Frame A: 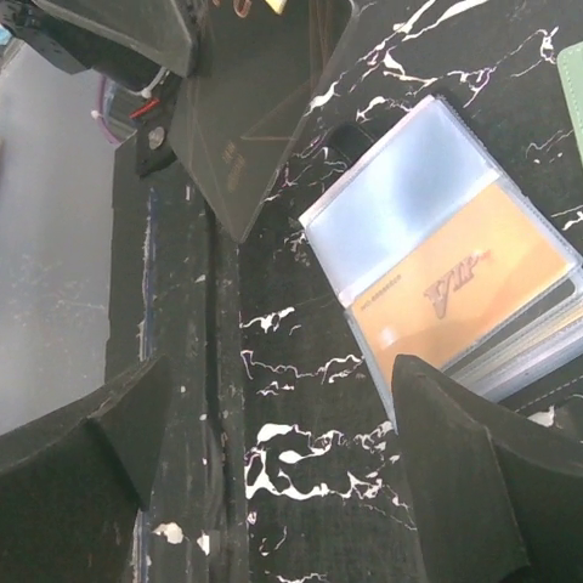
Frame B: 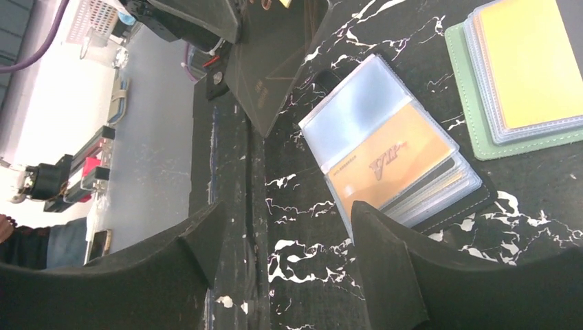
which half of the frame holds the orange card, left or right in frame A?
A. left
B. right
B
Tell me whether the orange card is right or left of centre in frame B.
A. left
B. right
B
